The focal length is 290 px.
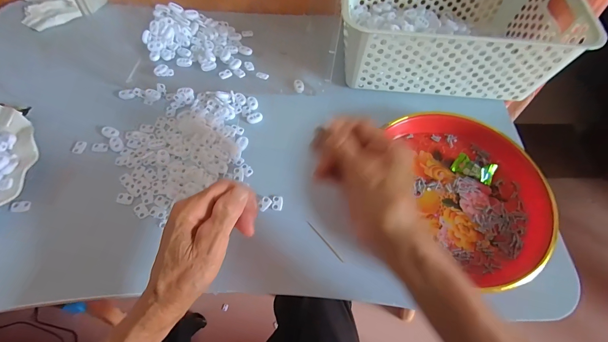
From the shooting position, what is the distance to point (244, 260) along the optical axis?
1.111 feet

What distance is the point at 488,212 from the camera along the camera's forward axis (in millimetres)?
348

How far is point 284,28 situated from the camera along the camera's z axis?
0.494 meters

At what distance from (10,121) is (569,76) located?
1.974 m

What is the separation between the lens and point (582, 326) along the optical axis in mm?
1164

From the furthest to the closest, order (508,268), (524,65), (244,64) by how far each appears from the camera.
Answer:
(244,64)
(524,65)
(508,268)

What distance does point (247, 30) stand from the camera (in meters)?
0.491

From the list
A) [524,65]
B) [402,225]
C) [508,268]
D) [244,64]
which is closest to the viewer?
[402,225]

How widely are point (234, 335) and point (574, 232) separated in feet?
4.562

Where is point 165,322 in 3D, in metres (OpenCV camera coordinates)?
(-0.109, 0.119, 0.229)

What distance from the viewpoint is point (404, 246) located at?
0.222 metres

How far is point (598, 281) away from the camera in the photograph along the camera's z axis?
3.721 feet

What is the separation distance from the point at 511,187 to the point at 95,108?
0.604 metres

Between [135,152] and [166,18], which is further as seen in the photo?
[166,18]

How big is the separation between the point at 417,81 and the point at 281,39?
229mm

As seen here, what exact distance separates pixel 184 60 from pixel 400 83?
1.056 feet

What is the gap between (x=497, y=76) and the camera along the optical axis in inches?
15.45

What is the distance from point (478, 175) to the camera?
363mm

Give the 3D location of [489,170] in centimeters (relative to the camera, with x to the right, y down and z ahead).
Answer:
(23.4, -0.1, 36.8)

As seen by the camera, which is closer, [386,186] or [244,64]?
[386,186]

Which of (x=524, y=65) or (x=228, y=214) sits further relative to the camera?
(x=524, y=65)

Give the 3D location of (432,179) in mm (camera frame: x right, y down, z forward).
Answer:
(162, 11, 368)

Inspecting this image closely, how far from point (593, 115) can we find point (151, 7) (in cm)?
180.8
